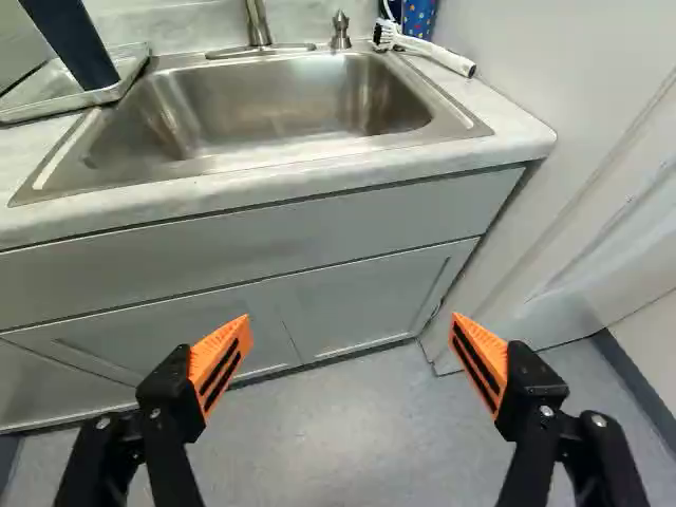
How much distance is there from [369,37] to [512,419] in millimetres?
822

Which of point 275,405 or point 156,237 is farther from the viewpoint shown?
point 275,405

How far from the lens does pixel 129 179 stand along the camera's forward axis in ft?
0.966

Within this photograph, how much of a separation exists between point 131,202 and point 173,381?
0.843 ft

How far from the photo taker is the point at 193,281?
0.337m

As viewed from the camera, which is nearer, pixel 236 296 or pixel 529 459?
pixel 529 459

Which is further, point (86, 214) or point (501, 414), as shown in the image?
point (86, 214)

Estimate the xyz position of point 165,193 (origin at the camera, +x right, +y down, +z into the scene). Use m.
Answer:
(-0.204, -0.078, 0.281)

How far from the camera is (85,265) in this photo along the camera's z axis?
11.02 inches

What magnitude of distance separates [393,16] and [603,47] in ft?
1.500

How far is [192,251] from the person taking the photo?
0.304m

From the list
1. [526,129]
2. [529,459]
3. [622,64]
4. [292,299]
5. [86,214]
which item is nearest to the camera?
[529,459]

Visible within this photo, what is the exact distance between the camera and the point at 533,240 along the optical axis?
33.4 centimetres

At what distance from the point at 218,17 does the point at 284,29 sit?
0.144 m

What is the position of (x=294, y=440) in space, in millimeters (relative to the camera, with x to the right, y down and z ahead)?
(-143, 471, 668)

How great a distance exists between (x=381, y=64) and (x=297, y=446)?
931 mm

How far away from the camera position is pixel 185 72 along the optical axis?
509mm

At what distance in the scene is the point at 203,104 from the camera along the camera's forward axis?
54.9cm

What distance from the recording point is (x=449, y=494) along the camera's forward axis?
610 millimetres

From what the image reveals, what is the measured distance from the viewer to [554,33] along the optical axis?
0.903ft

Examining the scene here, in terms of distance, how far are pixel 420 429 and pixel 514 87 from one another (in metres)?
0.780

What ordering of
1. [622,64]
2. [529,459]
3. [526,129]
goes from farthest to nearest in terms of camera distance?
[526,129]
[622,64]
[529,459]

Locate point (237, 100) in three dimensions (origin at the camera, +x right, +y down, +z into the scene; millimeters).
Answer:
(-247, -362, 559)
